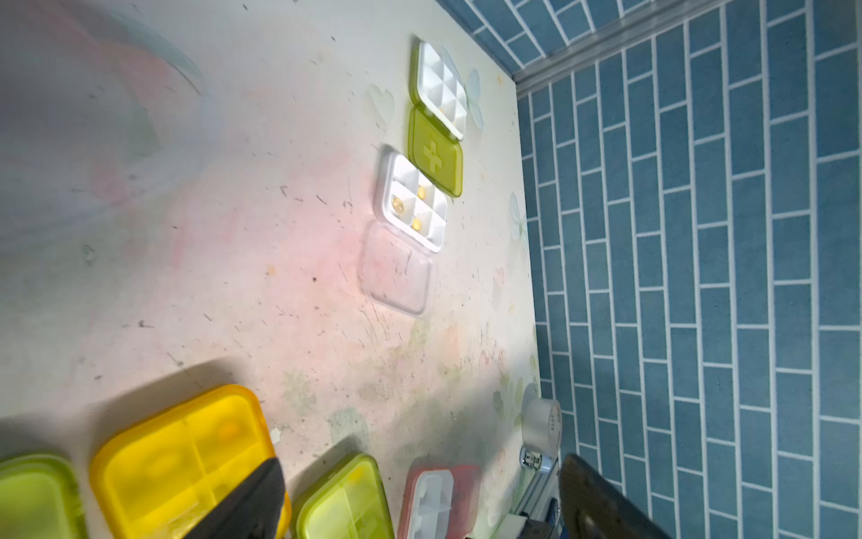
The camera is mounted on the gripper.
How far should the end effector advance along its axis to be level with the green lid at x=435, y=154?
325mm

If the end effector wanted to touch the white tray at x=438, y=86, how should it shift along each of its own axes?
20mm to the right, 125mm up, 340mm forward

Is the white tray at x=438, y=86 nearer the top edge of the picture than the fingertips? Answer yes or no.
yes

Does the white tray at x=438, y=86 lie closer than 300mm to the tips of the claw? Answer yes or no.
no

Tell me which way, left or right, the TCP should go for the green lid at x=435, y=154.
right

